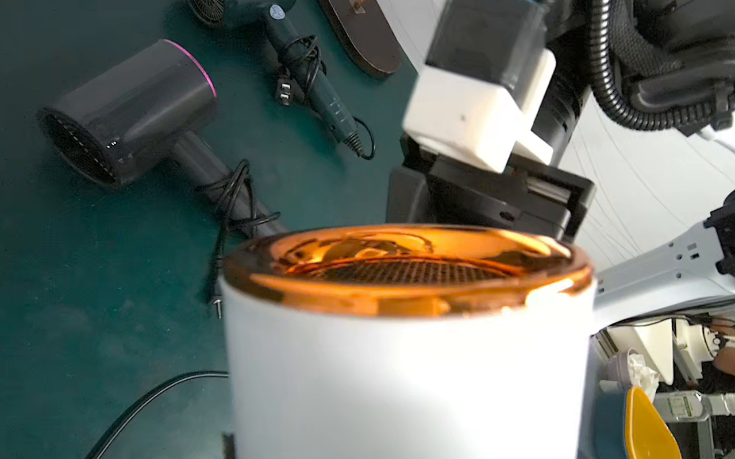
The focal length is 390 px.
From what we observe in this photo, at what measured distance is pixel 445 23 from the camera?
137mm

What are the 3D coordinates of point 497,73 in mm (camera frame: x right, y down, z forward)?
(43, -47, 125)

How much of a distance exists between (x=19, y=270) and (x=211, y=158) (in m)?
0.155

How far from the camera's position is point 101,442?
0.962 ft

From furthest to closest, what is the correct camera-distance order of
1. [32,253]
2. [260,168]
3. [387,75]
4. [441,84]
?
[387,75]
[260,168]
[32,253]
[441,84]

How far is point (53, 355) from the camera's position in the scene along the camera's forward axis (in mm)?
295

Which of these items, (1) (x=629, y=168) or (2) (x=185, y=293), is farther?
(1) (x=629, y=168)

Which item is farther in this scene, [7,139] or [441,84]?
[7,139]

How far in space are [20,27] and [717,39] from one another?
0.488 meters

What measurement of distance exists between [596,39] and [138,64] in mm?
329

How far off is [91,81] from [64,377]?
0.665ft

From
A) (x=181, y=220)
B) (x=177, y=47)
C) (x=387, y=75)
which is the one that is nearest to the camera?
(x=177, y=47)

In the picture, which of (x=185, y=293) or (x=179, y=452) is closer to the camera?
(x=179, y=452)

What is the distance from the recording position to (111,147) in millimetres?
300

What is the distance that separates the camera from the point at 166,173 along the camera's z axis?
38.5cm

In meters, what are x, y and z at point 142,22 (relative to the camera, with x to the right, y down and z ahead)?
(-0.222, -0.193, 0.423)

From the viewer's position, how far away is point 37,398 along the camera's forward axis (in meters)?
0.282

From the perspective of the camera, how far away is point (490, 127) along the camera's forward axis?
0.125 meters

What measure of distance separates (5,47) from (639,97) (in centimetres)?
45.6

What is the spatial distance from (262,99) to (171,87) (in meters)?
0.151

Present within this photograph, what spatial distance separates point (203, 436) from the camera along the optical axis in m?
0.331

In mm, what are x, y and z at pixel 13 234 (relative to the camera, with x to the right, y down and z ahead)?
(-253, 5, 306)

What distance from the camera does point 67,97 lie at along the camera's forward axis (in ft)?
0.981
